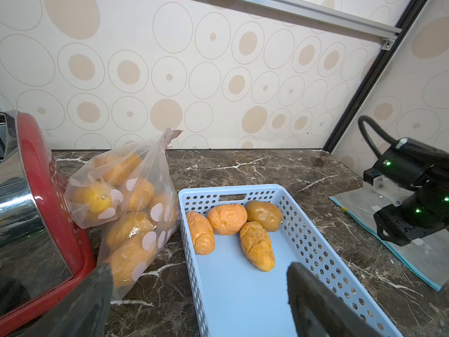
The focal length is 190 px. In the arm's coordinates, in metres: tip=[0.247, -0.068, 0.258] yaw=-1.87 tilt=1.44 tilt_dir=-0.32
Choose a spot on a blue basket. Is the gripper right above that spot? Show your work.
Blue basket: at (241, 297)
Where the gripper would land: below the picture
Offset right in the picture ≈ 0.116 m
Offset up in the picture ≈ 0.100 m
Picture right, in the arm's axes = (cos(yaw), sin(yaw)) = (cos(-1.87), sin(-1.87)) = (-0.295, -0.956)
Picture up, in the arm's axes = (-sin(yaw), cos(yaw)) = (0.956, -0.295)
Move = offset right × picture right + offset up × picture up = 0.116 × (-0.295, -0.956) + 0.100 × (0.956, -0.295) = (0.061, -0.140) m
New position = tip + move = (0.247, -0.068) + (0.061, -0.140) = (0.308, -0.208) m
Distance to move = √(0.061² + (-0.140)²) = 0.153 m
Lined up (within 0.02 m)? 0.153 ≥ 0.02, so no
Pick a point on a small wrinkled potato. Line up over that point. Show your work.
Small wrinkled potato: at (254, 236)
Where the gripper would land: below the picture
Offset right in the picture ≈ 0.144 m
Offset up in the picture ≈ 0.182 m
Picture right, in the arm's axes = (cos(yaw), sin(yaw)) = (cos(-1.87), sin(-1.87)) = (-0.295, -0.956)
Picture up, in the arm's axes = (-sin(yaw), cos(yaw)) = (0.956, -0.295)
Move = offset right × picture right + offset up × picture up = 0.144 × (-0.295, -0.956) + 0.182 × (0.956, -0.295) = (0.132, -0.191) m
New position = tip + move = (0.247, -0.068) + (0.132, -0.191) = (0.379, -0.259) m
Distance to move = √(0.132² + (-0.191)²) = 0.232 m
Lined up before moving (within 0.02 m)? 0.232 ≥ 0.02, so no
